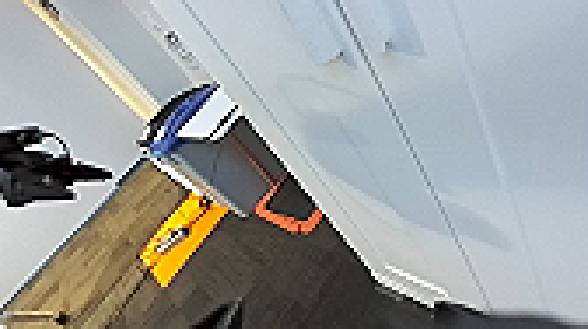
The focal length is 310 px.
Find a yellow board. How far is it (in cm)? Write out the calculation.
Position in the image: (162, 264)
Edges: (151, 271), (202, 209)
Size in the image = sqrt((202 - 151)^2 + (271 - 209)^2) = 80 px
True size ≈ 49.7 cm
Depth = focal length * true size / size in the image = 310 * 49.7 / 80 = 192.6 cm
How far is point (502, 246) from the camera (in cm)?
48.0
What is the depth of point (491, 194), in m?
0.400
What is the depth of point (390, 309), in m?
1.018
